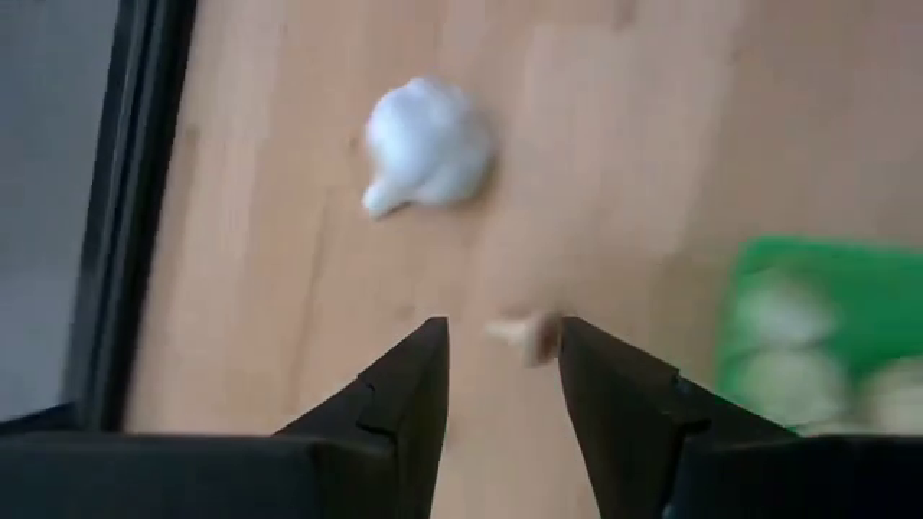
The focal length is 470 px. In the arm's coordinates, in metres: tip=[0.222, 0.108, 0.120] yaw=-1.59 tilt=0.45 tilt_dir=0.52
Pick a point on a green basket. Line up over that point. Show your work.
Green basket: at (889, 312)
Going straight down, the gripper lands at: (545, 312)
Gap right in the image ~ 0.142 m
Gap up in the image ~ 0.001 m
Image right, in the arm's axes = (cos(yaw), sin(yaw)) = (cos(-1.59), sin(-1.59)) = (-0.019, -1.000)
Image up, in the arm's axes = (-sin(yaw), cos(yaw)) = (1.000, -0.019)
Move = gap right * image right + gap up * image up = 0.142 * (-0.019, -1.000) + 0.001 * (1.000, -0.019) = (-0.002, -0.142) m
New position = tip + move = (0.222, 0.108) + (-0.002, -0.142) = (0.220, -0.034) m
Distance to move = sqrt((-0.002)**2 + (-0.142)**2) = 0.142 m
Lined up already (within 0.02 m)? 0.142 >= 0.02, so no
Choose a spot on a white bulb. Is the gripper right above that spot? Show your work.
White bulb: at (427, 134)
Going straight down, the gripper lands at: (545, 312)
Gap right in the image ~ -0.045 m
Gap up in the image ~ 0.076 m
Image right, in the arm's axes = (cos(yaw), sin(yaw)) = (cos(-1.59), sin(-1.59)) = (-0.019, -1.000)
Image up, in the arm's axes = (-sin(yaw), cos(yaw)) = (1.000, -0.019)
Move = gap right * image right + gap up * image up = -0.045 * (-0.019, -1.000) + 0.076 * (1.000, -0.019) = (0.077, 0.044) m
New position = tip + move = (0.222, 0.108) + (0.077, 0.044) = (0.299, 0.152) m
Distance to move = sqrt(0.077**2 + 0.044**2) = 0.089 m
Lined up (within 0.02 m)? 0.089 >= 0.02, so no
